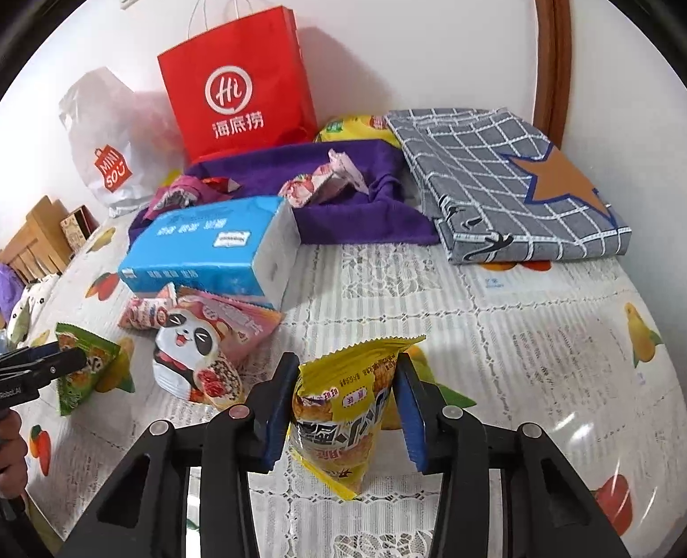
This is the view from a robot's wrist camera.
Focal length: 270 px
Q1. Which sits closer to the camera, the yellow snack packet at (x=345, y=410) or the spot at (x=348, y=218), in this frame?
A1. The yellow snack packet at (x=345, y=410).

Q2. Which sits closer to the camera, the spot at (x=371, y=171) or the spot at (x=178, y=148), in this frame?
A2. The spot at (x=371, y=171).

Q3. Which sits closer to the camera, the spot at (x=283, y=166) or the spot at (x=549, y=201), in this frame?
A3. The spot at (x=549, y=201).

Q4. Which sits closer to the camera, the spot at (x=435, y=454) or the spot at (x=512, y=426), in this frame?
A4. The spot at (x=435, y=454).

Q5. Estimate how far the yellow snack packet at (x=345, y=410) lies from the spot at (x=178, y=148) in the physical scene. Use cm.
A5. 53.9 cm.

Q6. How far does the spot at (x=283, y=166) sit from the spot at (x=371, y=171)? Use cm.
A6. 15.0 cm.

